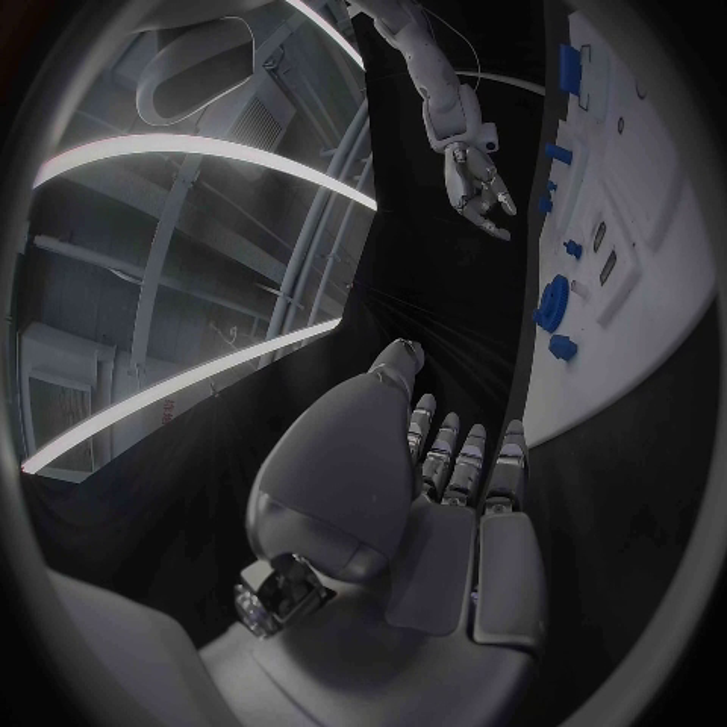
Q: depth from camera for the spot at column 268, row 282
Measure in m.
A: roughly 2.36 metres
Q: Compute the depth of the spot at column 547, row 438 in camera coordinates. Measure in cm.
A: roughly 12 centimetres
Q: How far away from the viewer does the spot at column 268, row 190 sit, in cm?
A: roughly 204 centimetres
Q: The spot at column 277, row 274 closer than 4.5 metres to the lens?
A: yes
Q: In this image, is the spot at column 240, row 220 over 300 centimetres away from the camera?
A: no
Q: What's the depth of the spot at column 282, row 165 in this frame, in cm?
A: roughly 135 centimetres
